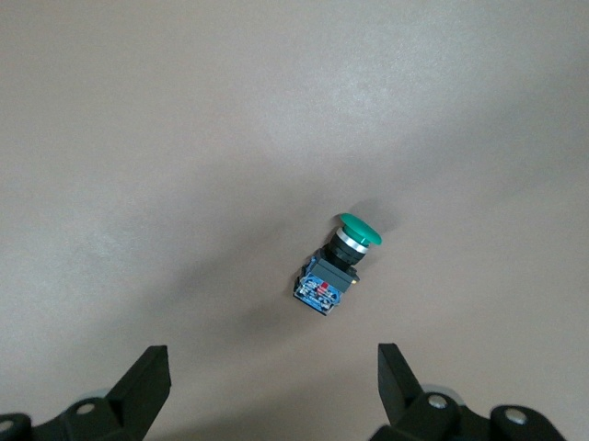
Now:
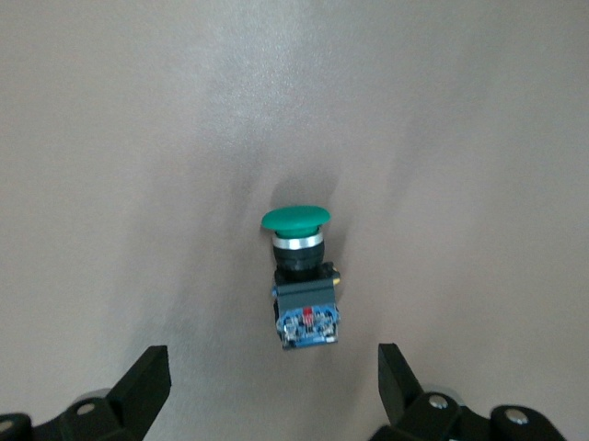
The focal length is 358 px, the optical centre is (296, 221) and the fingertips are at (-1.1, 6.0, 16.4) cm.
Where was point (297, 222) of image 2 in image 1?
[361, 231]
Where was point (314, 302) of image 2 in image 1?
[332, 283]
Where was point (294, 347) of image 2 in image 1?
[299, 299]
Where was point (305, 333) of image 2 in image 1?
[312, 296]
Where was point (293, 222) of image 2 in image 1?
[360, 230]
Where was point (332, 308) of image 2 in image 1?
[339, 294]
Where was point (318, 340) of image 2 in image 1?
[316, 307]
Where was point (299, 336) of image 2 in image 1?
[308, 295]
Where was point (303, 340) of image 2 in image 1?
[308, 299]
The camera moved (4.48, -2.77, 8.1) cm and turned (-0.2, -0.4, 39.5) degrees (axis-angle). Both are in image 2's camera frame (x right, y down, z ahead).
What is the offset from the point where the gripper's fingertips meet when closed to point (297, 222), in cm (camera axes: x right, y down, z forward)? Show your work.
Match in image 1: (361, 231)
Lens distortion: small
With the camera's turn undone = (361, 231) rotated by (0.2, 0.4, -39.5) degrees = (354, 185)
Parallax in x = 354 − 297 = 57 px
Pixels from centre = 354 − 296 = 58 px
Depth = (focal length × move right − pixels from centre × move ahead) ÷ parallax = (358 × 4.48 − 58 × 8.1) ÷ 57 = (1603.84 − 469.8) ÷ 57 = 1134.04 ÷ 57 = 19.9 cm
Right of the camera = (x − centre x) × depth ÷ focal length = (297 − 296) × 19.9 ÷ 358 = 0.1 cm
Down from the camera = (y − centre y) × depth ÷ focal length = (222 − 221) × 19.9 ÷ 358 = 0.1 cm
From the fingertips = (right, down, depth) − fingertips = (0.1, 0.1, 19.9) − (-1.1, 6.0, 16.4) = (1.2, -5.9, 3.5) cm
Is that point where the fingertips would close? no
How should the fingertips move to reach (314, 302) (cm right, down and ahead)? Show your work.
Match in image 1: (332, 283)
Lens distortion: small
With the camera's turn undone = (332, 283) rotated by (0.2, 0.4, -39.5) degrees = (365, 244)
Parallax in y = 244 − 302 = -58 px
Pixels from centre = 244 − 221 = 23 px
Depth = (focal length × move down − pixels from centre × move ahead) ÷ parallax = (358 × (-2.77) − 23 × 8.1) ÷ (-58) = (-991.66 − 186.3) ÷ (-58) = -1177.96 ÷ (-58) = 20.3 cm
Right of the camera = (x − centre x) × depth ÷ focal length = (314 − 296) × 20.3 ÷ 358 = 1.0 cm
Down from the camera = (y − centre y) × depth ÷ focal length = (302 − 221) × 20.3 ÷ 358 = 4.6 cm
From the fingertips = (right, down, depth) − fingertips = (1.0, 4.6, 20.3) − (-1.1, 6.0, 16.4) = (2.1, -1.4, 3.9) cm
Is that point where the fingertips would close? no
